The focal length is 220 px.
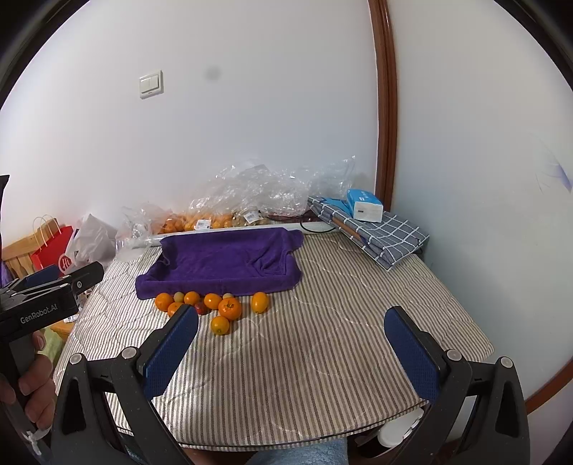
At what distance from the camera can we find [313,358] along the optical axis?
31.1cm

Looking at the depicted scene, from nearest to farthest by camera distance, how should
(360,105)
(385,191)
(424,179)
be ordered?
(424,179) → (360,105) → (385,191)

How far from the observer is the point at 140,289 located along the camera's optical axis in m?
0.41

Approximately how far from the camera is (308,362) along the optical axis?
0.30 meters

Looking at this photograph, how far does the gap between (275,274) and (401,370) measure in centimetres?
31.5

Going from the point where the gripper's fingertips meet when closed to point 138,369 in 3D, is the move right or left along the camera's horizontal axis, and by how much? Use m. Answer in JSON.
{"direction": "left", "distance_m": 0.058}

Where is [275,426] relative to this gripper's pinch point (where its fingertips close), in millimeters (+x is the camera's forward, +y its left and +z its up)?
(87, 21, -205)

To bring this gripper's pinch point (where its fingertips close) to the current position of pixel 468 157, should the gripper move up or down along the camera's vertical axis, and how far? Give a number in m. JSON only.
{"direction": "up", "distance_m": 0.242}

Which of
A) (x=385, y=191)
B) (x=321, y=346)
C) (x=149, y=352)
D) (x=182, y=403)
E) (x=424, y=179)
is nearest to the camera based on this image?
(x=149, y=352)

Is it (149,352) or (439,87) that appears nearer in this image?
(149,352)

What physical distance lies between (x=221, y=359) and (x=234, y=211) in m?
0.49

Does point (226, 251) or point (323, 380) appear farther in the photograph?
point (226, 251)

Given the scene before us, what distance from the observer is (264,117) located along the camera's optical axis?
2.055ft

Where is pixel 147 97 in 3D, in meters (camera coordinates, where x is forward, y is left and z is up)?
(0.500, 0.478, 0.487)

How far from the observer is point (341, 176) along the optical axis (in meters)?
0.73

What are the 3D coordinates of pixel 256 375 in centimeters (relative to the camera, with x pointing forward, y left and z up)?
(28.7, 5.1, -19.8)

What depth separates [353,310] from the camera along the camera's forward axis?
0.40 metres

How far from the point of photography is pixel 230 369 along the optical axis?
0.962 feet

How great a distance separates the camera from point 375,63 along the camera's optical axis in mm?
556

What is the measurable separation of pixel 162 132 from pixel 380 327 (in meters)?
0.81

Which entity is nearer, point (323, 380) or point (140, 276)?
point (323, 380)

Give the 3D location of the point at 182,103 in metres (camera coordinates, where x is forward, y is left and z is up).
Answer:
(0.545, 0.351, 0.453)

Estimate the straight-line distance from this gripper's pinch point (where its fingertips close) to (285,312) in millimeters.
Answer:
283

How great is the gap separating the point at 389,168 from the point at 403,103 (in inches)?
10.00

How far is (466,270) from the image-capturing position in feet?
1.41

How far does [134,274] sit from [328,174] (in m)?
0.69

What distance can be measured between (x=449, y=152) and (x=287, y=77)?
537 mm
